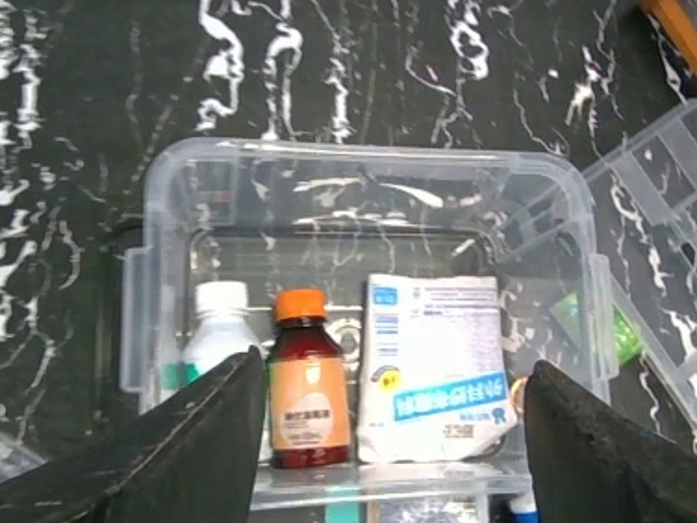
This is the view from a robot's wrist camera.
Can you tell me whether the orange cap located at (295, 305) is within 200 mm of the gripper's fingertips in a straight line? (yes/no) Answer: No
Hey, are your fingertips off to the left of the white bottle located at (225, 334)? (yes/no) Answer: No
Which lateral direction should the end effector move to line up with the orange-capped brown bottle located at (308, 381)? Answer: left
